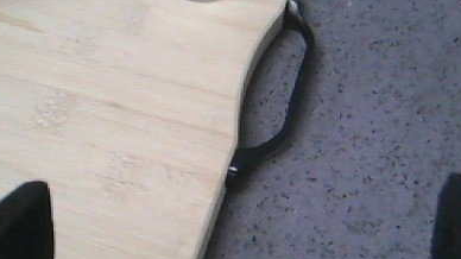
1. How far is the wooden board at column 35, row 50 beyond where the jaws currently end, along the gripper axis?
17.1 cm forward.
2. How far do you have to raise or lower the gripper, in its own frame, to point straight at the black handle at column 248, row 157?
You'd move 5.8 cm down.
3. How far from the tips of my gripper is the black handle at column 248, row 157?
The black handle at column 248, row 157 is 13.9 cm away.
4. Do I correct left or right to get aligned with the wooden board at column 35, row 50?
It's left for the wooden board at column 35, row 50.
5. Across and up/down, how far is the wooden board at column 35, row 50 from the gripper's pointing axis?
It's 10.4 cm left and 2.4 cm down.
